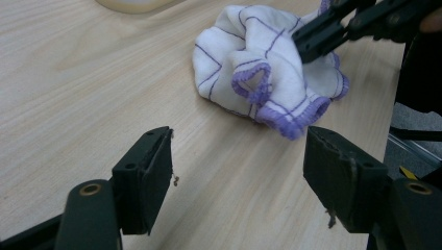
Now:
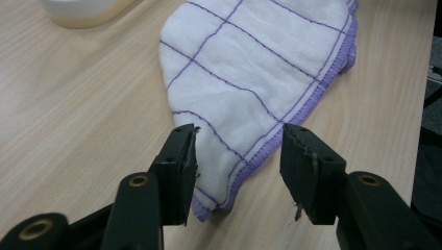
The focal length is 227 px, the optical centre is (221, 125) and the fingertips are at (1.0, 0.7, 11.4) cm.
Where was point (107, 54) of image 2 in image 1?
[144, 40]
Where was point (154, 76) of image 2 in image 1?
[185, 68]
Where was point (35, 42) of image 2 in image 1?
[76, 12]
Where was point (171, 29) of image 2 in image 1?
[207, 38]
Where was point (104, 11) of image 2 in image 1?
[146, 3]
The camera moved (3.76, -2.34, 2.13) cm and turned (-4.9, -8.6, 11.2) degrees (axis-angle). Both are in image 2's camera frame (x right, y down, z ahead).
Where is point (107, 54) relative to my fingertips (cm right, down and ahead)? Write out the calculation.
Match in image 1: (144, 40)
Lens distortion: small
Without the rotation = (144, 40) rotated by (4.9, 8.6, -11.2) degrees = (162, 35)
Parallax in x = 162 − 107 = 55 px
Pixels from centre = 162 − 221 = -59 px
Depth = (focal length × move right − pixels from centre × move ahead) / parallax = (227 × 3.76 − (-59) × 2.13) / 55 = (853.52 − (-125.67)) / 55 = 979.19 / 55 = 17.8 cm
Right of the camera = (x − centre x) × depth / focal length = (107 − 221) × 17.8 / 227 = -8.9 cm
Down from the camera = (y − centre y) × depth / focal length = (54 − 125) × 17.8 / 227 = -5.6 cm
Offset = (right, down, depth) − fingertips = (-8.9, -5.6, 17.8) − (1.0, 0.7, 11.4) = (-9.9, -6.3, 6.4) cm
If I closed now, would that point be between the fingertips? no
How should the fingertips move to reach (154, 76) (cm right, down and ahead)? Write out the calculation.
Match in image 1: (185, 68)
Lens distortion: small
Without the rotation = (185, 68) rotated by (4.9, 8.6, -11.2) degrees = (206, 53)
Parallax in x = 206 − 154 = 52 px
Pixels from centre = 206 − 221 = -15 px
Depth = (focal length × move right − pixels from centre × move ahead) / parallax = (227 × 3.76 − (-15) × 2.13) / 52 = (853.52 − (-31.95)) / 52 = 885.47 / 52 = 17.0 cm
Right of the camera = (x − centre x) × depth / focal length = (154 − 221) × 17.0 / 227 = -5.0 cm
Down from the camera = (y − centre y) × depth / focal length = (76 − 125) × 17.0 / 227 = -3.7 cm
Offset = (right, down, depth) − fingertips = (-5.0, -3.7, 17.0) − (1.0, 0.7, 11.4) = (-6.0, -4.4, 5.6) cm
If I closed now, would that point be between the fingertips? no
